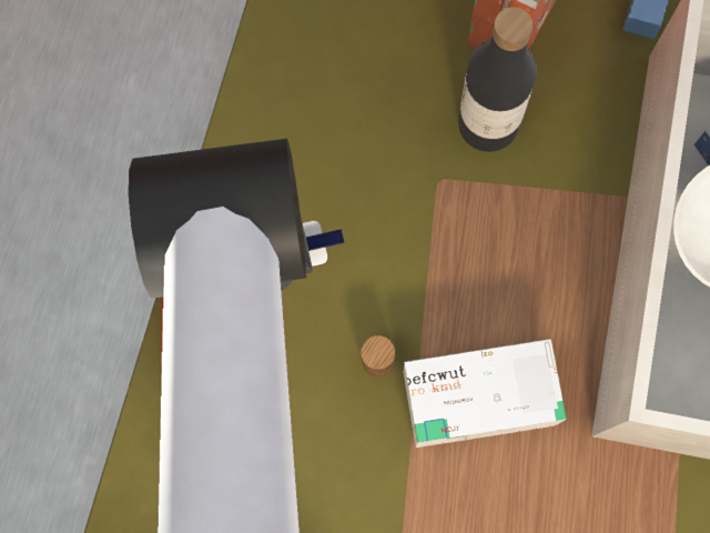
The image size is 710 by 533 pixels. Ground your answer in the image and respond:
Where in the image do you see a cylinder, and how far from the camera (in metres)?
(377,355), 1.047 metres

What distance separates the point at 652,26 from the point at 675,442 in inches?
16.07

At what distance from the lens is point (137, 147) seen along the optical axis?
71.67 inches

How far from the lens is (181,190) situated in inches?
20.27

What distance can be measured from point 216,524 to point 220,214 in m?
0.16

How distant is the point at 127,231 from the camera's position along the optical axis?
70.54 inches

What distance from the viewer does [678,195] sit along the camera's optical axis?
112.7 centimetres

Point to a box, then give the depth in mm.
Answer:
(484, 393), 1022 mm

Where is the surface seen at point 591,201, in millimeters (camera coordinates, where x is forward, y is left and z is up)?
(1131, -228, 63)

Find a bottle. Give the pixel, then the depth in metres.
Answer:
(498, 83), 0.991 metres

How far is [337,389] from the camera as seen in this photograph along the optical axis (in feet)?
3.60

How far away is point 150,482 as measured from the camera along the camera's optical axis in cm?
108.5

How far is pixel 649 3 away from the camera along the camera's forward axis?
3.735 ft

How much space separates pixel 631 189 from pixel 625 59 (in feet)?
0.46

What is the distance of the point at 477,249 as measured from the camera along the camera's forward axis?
112.4cm

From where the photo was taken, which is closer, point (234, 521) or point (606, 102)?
point (234, 521)

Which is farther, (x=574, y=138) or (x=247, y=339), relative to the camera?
(x=574, y=138)

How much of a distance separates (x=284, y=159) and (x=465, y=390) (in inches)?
21.29

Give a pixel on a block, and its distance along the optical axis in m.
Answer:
[645,17], 1.136 m

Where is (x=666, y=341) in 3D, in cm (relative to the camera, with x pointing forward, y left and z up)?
(109.7, -29.1, -7.0)

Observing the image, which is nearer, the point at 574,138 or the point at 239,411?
the point at 239,411
